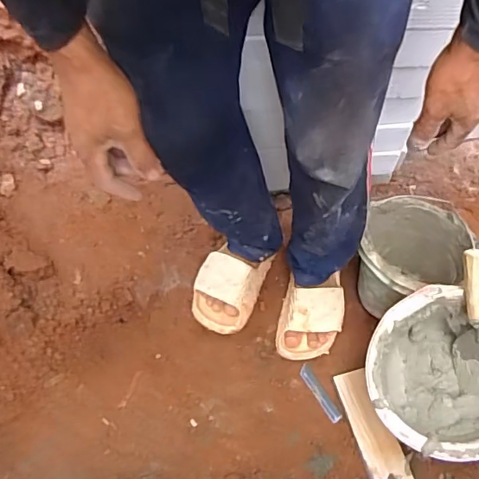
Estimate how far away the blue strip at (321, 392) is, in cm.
96.7
